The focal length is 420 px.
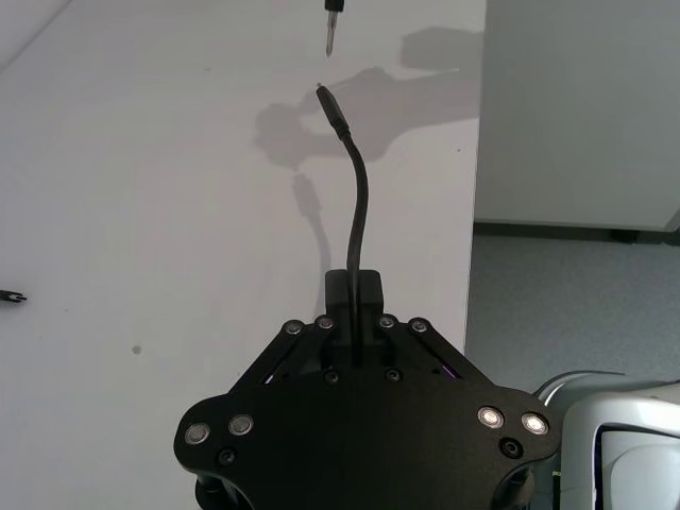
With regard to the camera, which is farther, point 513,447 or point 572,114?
point 572,114

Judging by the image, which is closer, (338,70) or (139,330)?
(139,330)

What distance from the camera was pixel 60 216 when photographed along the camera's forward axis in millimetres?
289

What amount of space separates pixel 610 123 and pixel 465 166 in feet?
2.19

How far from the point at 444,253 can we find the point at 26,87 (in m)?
0.46

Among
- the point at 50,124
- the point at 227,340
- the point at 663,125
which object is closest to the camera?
the point at 227,340

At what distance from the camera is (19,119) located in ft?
1.26

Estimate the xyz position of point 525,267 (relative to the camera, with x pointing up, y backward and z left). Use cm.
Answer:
(-2.7, -106.7, -47.7)

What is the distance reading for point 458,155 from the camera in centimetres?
32.1

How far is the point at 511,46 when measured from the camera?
0.72 metres

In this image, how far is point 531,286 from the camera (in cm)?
102.9

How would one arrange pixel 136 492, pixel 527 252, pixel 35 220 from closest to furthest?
1. pixel 136 492
2. pixel 35 220
3. pixel 527 252

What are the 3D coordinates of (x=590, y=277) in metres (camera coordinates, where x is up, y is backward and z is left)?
(-0.053, -1.040, -0.629)

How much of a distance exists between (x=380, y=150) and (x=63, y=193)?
24.0cm

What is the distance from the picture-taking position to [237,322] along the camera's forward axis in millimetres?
225

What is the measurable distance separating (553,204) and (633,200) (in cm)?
16.2

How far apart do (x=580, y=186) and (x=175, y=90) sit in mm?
854

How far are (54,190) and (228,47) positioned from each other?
266 mm

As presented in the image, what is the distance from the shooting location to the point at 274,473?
0.09 meters

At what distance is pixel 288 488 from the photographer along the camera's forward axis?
8.7cm

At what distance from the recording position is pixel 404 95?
0.38 meters

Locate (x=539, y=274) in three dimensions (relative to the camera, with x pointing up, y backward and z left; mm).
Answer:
(-45, -1052, -506)
